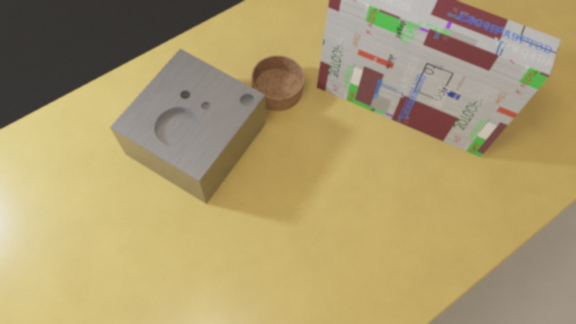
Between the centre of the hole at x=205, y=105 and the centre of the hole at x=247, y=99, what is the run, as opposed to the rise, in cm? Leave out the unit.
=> 5.1
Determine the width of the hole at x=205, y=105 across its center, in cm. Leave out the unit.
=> 1.2
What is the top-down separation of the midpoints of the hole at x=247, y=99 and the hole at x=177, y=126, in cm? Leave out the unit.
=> 9.1
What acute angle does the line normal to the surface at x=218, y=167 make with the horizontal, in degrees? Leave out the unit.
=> 0
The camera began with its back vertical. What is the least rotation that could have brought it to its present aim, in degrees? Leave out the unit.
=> 65
